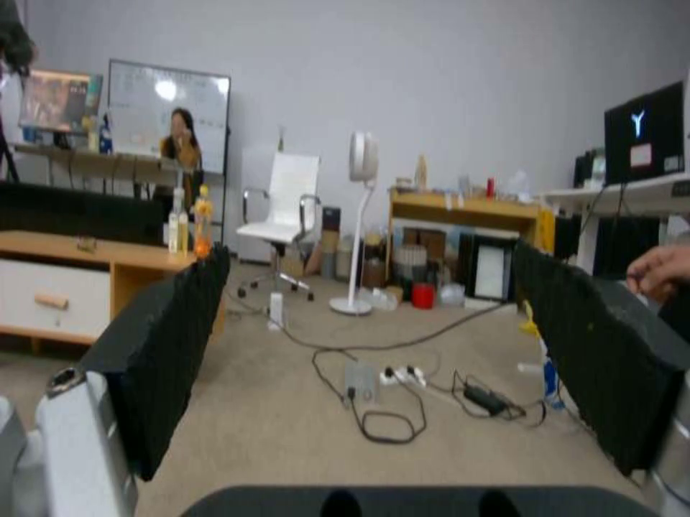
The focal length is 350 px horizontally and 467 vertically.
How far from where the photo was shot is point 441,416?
1375 mm

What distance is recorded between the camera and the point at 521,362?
2026 mm

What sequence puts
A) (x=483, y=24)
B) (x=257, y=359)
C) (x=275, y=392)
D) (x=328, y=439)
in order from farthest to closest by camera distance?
(x=483, y=24), (x=257, y=359), (x=275, y=392), (x=328, y=439)

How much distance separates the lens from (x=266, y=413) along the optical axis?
4.142ft

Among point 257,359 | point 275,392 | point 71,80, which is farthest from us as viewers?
point 71,80

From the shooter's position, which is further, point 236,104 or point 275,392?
point 236,104

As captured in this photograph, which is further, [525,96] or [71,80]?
[525,96]

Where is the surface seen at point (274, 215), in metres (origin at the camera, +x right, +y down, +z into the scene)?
(-0.631, -0.268, 2.984)

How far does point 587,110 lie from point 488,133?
47.56 inches

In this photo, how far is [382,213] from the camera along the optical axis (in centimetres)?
425.4

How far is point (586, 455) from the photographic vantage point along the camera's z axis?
1.225 meters

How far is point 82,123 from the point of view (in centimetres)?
253.7

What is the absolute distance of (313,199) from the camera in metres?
2.763

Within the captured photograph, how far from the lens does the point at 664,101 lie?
1.232m

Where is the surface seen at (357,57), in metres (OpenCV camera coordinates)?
(0.106, -1.836, 4.255)

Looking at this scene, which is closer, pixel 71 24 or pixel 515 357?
pixel 515 357

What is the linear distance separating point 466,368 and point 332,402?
2.753ft

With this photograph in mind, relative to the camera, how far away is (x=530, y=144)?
4260 millimetres

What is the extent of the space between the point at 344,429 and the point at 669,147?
1.342 m

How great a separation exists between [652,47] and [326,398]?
5.168 m

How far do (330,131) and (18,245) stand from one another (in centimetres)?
339.0

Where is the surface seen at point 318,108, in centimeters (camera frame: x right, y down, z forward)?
(-37.7, -137.3, 428.8)

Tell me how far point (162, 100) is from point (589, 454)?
4.667 metres
